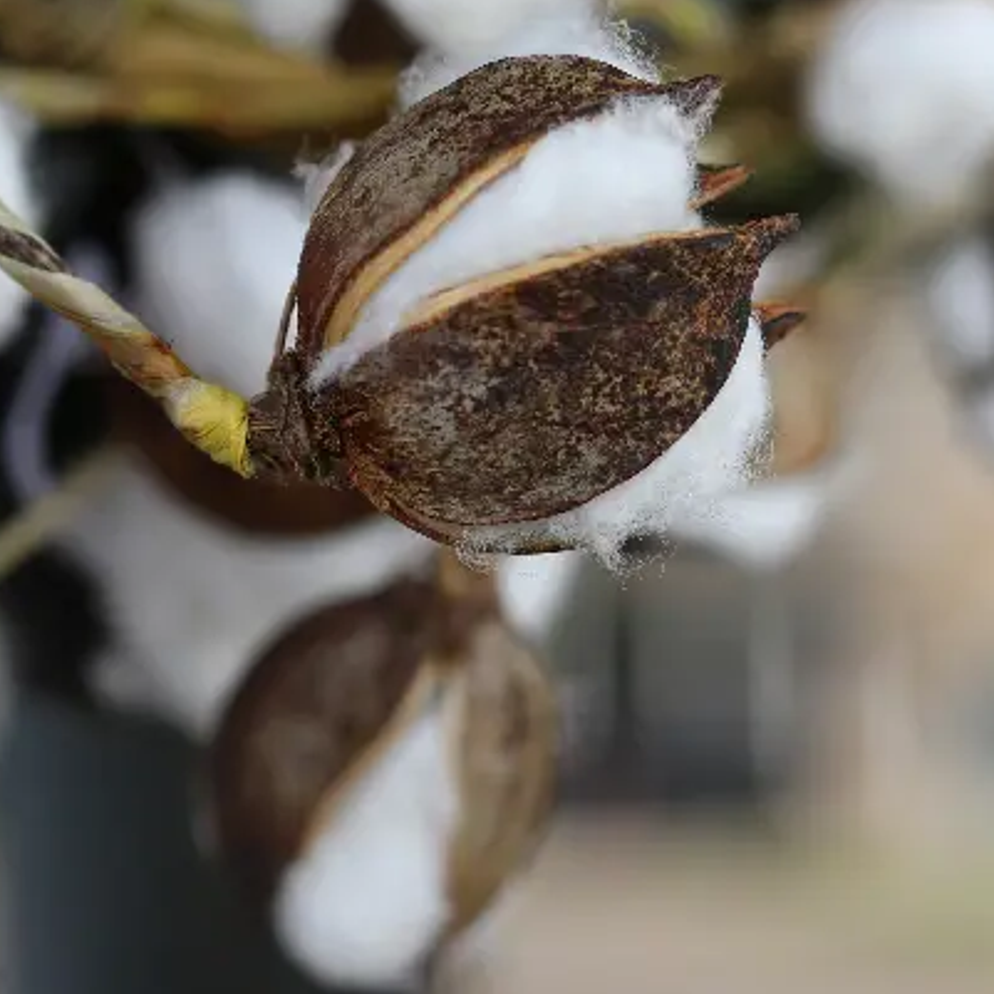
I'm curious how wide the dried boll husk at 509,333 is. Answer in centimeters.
3.0
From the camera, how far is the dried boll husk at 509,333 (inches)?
9.4
